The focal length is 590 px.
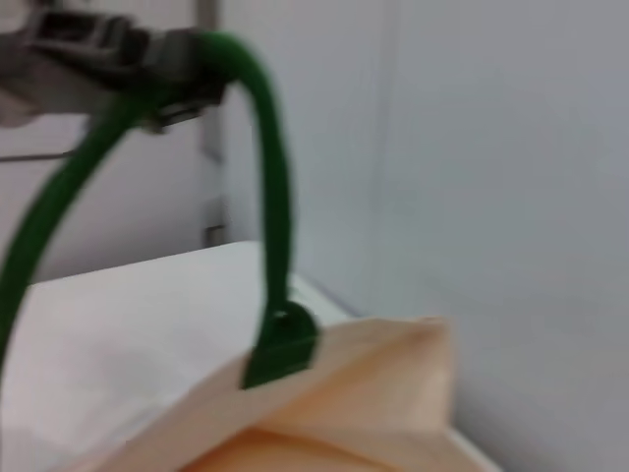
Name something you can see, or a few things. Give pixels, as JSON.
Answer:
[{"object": "handle", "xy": [270, 197]}]

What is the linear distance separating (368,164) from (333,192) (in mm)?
76

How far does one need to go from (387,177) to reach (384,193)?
0.01 meters

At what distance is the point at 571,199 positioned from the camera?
1.158 ft

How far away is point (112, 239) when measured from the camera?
79.3 cm

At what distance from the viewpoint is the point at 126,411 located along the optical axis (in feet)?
1.63

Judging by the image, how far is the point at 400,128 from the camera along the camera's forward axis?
0.49m

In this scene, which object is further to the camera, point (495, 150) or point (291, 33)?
point (291, 33)

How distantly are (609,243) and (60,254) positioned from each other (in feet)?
2.12

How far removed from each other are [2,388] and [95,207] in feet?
0.98

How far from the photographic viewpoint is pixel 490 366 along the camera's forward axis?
443 mm

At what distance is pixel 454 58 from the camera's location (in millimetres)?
421

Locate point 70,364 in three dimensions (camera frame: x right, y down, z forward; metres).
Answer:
(-0.233, 0.118, 0.557)

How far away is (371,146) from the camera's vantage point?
53.5 centimetres

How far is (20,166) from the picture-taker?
69.7 cm

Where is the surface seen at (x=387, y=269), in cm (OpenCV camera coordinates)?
(6.1, 3.0, 54.4)

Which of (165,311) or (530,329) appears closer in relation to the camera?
(530,329)

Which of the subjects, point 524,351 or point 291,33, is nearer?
point 524,351
